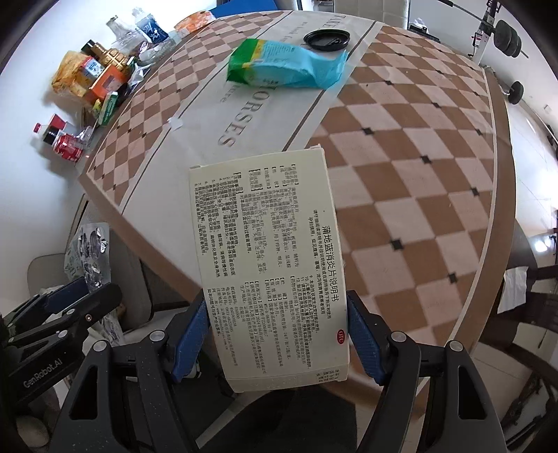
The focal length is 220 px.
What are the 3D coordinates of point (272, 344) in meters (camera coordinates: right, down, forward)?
(-0.002, 0.053, 0.096)

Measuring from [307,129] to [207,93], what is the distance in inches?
7.99

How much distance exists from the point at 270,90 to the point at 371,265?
26.9 cm

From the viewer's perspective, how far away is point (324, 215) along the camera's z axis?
0.098 m

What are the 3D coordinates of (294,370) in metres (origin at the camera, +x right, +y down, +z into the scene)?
(0.009, 0.068, 0.095)

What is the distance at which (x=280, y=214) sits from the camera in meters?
0.098

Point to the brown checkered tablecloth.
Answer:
(411, 174)

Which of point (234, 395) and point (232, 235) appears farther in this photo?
point (234, 395)

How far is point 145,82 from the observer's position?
1.256 feet

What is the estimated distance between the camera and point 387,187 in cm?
20.0

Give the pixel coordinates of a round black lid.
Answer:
(326, 38)

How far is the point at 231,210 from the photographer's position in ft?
0.321

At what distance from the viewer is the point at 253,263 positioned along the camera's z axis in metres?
0.097

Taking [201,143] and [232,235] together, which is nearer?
[232,235]

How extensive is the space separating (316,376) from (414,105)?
319 mm

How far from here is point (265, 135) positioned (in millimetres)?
246

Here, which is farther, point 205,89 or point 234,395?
point 234,395

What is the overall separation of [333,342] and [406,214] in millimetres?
159

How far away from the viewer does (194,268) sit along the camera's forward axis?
23.5 cm
